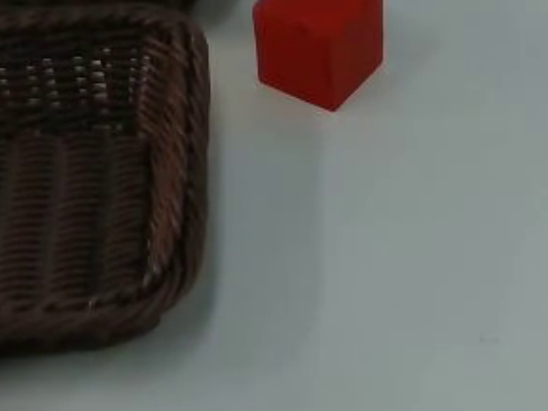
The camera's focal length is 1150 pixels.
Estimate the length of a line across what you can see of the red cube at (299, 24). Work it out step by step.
True size ≈ 7.4 cm
Edge pixels: (253, 6), (381, 57)
Size in pixels = √((381 - 253)² + (57 - 6)²) = 138 px
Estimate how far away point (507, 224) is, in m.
0.535
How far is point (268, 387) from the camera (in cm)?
48.1
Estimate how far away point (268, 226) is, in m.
0.543
